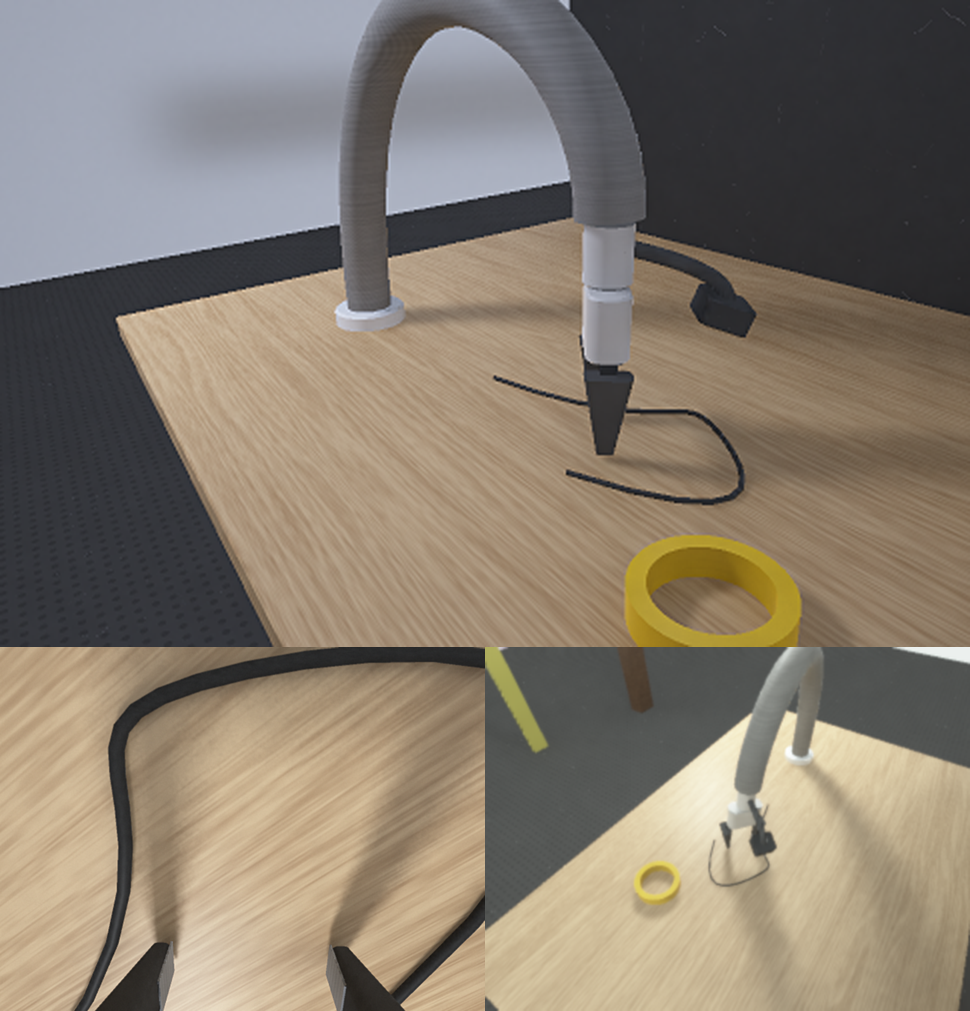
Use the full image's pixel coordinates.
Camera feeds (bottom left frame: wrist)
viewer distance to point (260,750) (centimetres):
10
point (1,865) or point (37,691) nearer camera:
point (37,691)
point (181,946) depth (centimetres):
13
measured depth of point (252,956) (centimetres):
13
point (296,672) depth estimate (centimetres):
9
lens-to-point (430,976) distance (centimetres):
14
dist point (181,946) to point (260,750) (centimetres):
8
